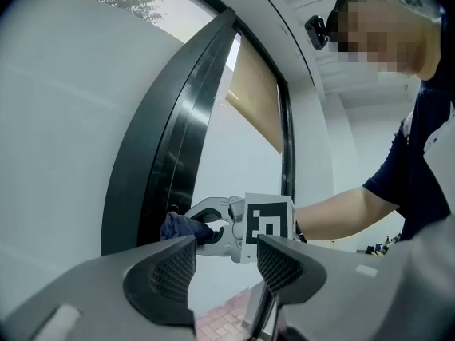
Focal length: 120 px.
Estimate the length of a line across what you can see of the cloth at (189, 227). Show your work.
Physical size ~ 8.5 cm
Edge pixels: (162, 225), (212, 229)
Size in pixels = sqrt((212 - 162)**2 + (229 - 225)**2) = 50 px
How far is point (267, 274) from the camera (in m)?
0.075
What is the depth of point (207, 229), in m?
0.199
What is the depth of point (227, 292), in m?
0.394
